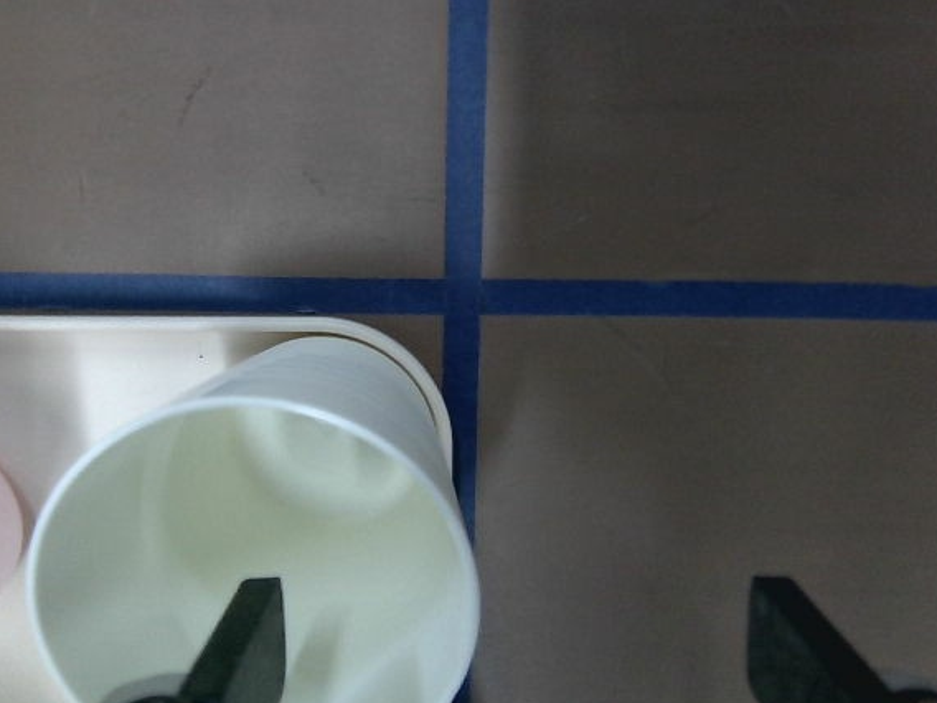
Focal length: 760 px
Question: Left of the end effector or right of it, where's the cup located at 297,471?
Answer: left

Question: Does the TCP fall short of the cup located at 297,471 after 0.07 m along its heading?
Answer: no

